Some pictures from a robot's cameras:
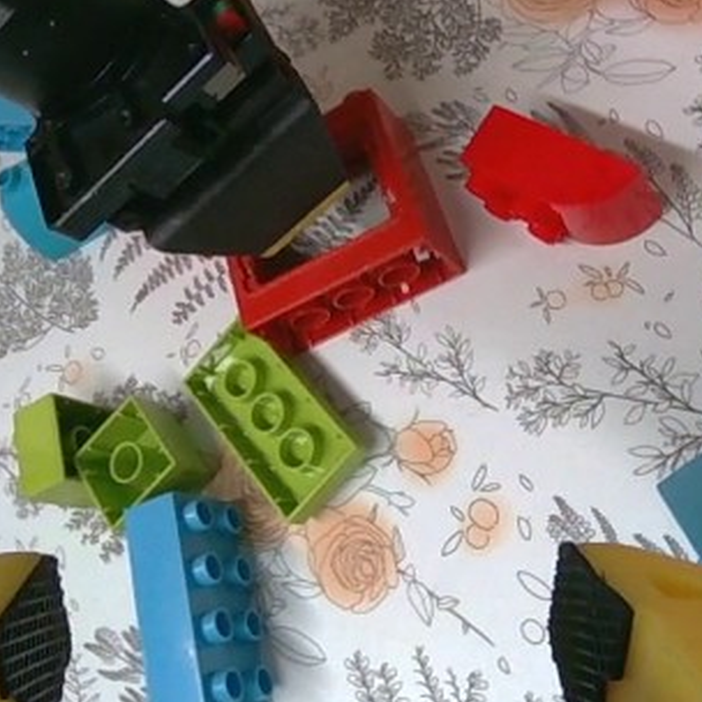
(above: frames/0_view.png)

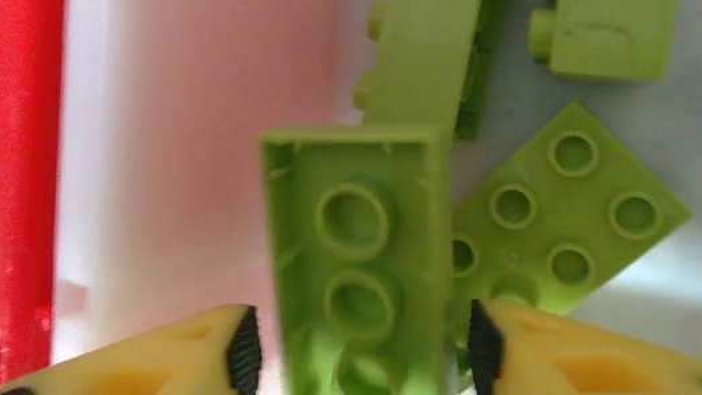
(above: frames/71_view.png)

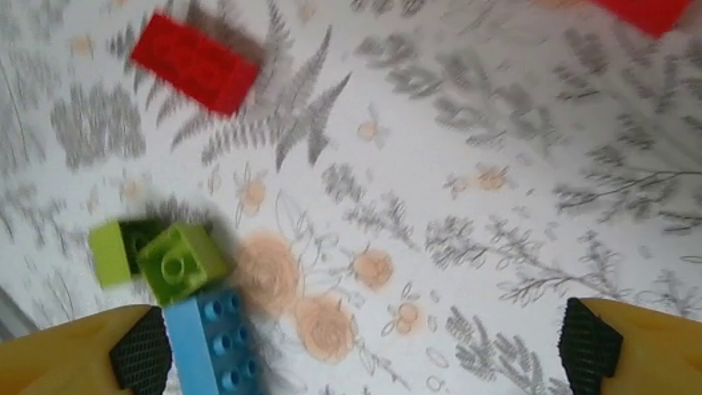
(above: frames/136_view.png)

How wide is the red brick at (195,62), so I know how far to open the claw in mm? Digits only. 31
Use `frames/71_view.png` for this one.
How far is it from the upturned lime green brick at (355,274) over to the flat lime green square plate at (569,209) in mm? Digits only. 47
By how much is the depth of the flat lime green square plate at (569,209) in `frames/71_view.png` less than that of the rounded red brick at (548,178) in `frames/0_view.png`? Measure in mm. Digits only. 135
